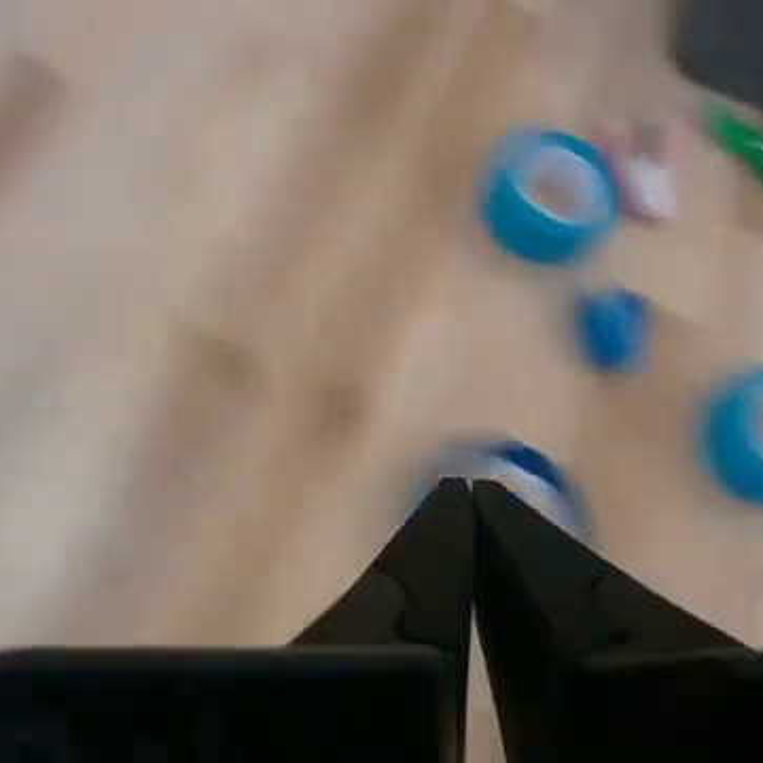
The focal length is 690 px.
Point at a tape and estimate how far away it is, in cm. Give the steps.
Pixel: (547, 198)
Edges: (486, 176), (615, 219)
Size in pixels = √((615 − 486)² + (219 − 176)²) = 136 px
Real size ≈ 6.4 cm
Distance = focal length × real size / size in pixels = 690 × 6.4 / 136 = 32.5 cm
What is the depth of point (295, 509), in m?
0.266
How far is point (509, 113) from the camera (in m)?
0.360
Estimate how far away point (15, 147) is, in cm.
28.8
